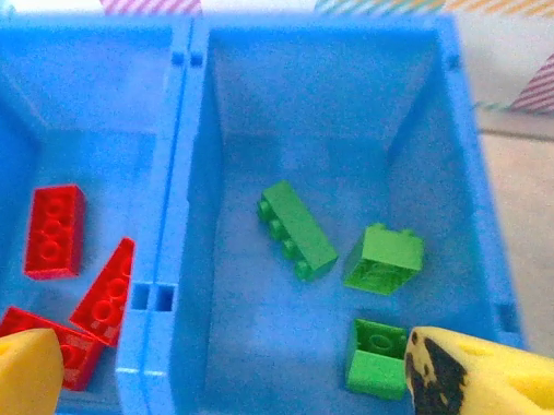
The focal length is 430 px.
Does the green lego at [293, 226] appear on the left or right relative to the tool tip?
Right.
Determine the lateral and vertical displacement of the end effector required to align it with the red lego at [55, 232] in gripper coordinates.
Left by 124 mm; down by 89 mm.
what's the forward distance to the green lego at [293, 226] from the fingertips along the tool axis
Approximately 174 mm.
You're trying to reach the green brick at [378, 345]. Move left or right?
Right.
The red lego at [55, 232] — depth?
Approximately 305 mm.
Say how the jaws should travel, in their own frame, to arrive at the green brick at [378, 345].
Right by 91 mm; down by 129 mm; forward by 125 mm.
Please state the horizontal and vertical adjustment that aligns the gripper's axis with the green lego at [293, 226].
Right by 41 mm; down by 73 mm.
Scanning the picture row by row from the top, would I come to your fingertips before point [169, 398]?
Yes.
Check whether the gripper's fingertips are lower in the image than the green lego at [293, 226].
Yes.
